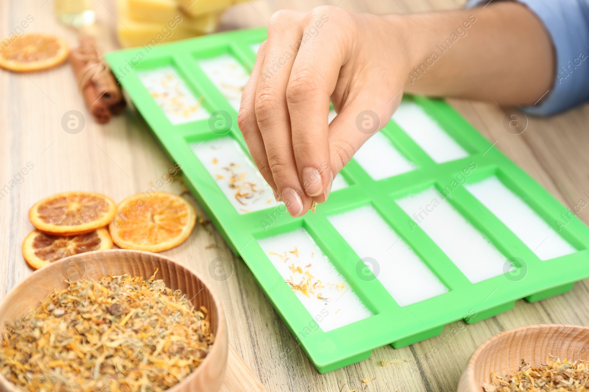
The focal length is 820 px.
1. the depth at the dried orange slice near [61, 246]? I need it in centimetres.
51
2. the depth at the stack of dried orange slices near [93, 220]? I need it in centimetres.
52
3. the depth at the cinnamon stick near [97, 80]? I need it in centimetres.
62
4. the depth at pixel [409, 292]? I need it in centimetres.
50
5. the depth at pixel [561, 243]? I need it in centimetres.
54
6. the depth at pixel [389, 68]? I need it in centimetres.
53
